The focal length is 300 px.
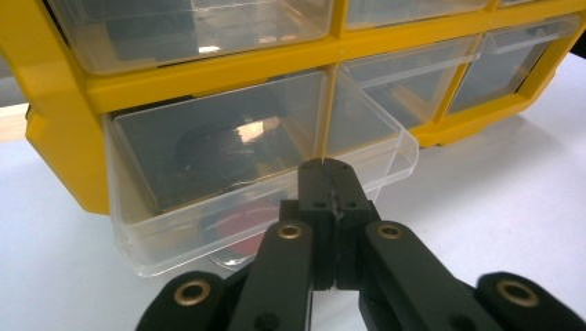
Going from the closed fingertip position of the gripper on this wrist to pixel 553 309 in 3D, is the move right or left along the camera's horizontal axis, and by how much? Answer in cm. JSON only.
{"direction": "right", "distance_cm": 3.7}

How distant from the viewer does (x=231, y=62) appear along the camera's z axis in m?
0.138

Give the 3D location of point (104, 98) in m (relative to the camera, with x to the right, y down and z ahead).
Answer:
(-0.076, -0.027, 0.120)

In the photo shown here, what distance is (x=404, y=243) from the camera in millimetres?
70

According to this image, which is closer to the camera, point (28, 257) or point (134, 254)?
point (134, 254)

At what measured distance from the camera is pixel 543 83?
29.4 centimetres

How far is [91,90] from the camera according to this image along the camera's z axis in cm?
11.7

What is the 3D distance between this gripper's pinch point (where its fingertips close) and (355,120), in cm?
6.6

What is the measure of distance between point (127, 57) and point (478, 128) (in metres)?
0.302

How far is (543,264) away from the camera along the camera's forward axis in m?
0.206

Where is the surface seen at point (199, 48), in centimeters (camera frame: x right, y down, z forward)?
(-4.2, -5.3, 13.4)

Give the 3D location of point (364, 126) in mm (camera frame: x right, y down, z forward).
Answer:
(37, -21, 156)

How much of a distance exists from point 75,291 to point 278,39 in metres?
0.187

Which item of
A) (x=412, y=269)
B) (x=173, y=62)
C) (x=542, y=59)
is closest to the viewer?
(x=412, y=269)

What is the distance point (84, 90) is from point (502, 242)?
267 mm

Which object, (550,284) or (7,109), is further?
(7,109)

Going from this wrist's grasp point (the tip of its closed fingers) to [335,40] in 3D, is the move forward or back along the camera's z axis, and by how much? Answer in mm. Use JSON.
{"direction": "forward", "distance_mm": 43}

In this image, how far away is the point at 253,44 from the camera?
0.143 metres

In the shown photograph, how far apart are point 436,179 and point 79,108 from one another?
249mm

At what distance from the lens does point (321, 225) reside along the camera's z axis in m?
0.080

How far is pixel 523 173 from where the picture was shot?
0.869ft

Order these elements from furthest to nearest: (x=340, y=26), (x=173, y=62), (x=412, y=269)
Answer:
(x=340, y=26), (x=173, y=62), (x=412, y=269)

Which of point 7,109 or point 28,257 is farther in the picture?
point 7,109

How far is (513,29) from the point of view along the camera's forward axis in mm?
216

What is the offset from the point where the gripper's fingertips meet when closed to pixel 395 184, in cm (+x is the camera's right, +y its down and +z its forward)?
(7.5, 0.8, 13.5)

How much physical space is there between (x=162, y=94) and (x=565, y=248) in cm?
28.2

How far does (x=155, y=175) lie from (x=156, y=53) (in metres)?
0.081
